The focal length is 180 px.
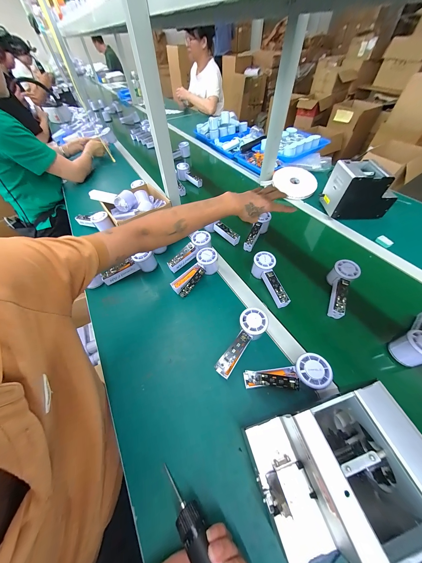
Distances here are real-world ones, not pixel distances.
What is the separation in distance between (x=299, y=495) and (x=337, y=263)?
0.45 metres

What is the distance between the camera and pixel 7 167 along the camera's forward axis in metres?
0.76

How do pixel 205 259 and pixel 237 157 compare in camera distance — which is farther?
pixel 237 157

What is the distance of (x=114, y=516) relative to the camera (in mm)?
338

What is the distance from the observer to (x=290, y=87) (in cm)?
60.2

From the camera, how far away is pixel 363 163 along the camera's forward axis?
2.085 feet

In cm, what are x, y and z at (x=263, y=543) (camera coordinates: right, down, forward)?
(7.2, 36.1, 25.4)

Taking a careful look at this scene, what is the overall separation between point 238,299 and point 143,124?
1.60 m

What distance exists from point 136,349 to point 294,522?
0.36 metres

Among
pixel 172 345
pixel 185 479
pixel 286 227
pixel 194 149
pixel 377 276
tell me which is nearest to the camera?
pixel 185 479

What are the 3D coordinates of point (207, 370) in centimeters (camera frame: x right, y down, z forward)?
(-0.8, 18.3, 37.8)

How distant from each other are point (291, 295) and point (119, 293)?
1.580 feet

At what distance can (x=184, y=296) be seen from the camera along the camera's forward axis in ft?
1.59

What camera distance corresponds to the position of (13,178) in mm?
791

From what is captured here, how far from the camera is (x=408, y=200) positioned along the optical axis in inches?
28.50

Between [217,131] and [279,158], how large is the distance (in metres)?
0.56

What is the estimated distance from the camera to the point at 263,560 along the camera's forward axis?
9.66 inches

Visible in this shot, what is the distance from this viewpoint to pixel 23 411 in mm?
178

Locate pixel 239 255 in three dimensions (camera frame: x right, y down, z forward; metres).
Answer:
(0.093, -0.086, 0.606)

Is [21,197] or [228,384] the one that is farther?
[21,197]

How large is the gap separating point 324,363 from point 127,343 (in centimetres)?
41.5

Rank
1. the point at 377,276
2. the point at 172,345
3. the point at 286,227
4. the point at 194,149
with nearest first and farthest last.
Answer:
1. the point at 172,345
2. the point at 377,276
3. the point at 286,227
4. the point at 194,149

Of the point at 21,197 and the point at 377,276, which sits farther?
the point at 21,197
